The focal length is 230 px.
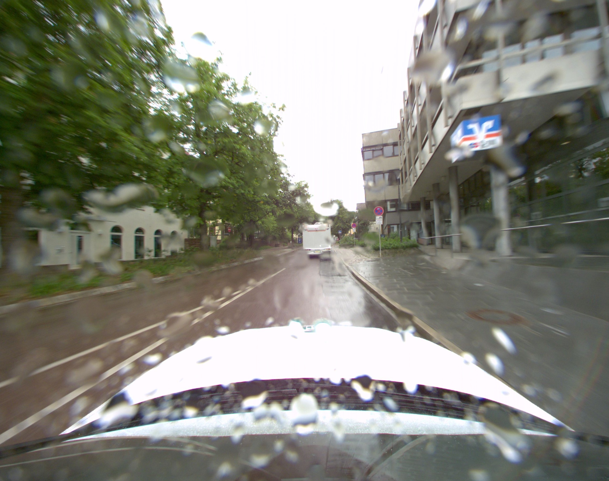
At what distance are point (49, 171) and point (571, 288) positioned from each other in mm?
13024

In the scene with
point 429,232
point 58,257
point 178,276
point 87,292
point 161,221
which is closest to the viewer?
point 87,292

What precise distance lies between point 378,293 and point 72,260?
1723cm

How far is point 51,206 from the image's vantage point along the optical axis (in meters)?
7.39

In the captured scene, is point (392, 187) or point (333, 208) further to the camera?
point (333, 208)

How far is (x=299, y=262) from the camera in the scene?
14.1 m

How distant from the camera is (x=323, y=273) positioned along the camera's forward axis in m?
17.2

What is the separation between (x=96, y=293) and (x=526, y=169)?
16898mm

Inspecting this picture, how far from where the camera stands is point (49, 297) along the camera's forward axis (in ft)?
20.0

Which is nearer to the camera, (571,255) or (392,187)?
(571,255)

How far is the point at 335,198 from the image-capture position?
66.0m

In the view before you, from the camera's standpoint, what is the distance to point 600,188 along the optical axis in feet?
22.0

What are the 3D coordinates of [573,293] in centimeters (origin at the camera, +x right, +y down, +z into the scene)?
(471, 96, 406)

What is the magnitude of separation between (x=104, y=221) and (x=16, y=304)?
38.7 feet

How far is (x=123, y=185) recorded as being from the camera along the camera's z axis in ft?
29.3

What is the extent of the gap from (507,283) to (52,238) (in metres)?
20.0

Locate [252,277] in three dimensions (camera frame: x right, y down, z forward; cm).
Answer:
(-225, 150, 916)

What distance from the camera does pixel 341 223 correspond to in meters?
58.1

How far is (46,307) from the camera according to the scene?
228 inches

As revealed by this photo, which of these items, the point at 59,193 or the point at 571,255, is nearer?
the point at 571,255

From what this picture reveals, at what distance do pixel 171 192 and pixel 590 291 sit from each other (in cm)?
1722

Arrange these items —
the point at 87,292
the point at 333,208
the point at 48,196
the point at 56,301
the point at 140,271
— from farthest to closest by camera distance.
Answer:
the point at 333,208
the point at 140,271
the point at 48,196
the point at 87,292
the point at 56,301

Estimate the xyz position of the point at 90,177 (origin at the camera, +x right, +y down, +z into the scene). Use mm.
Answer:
(-9035, -2526, 9432)
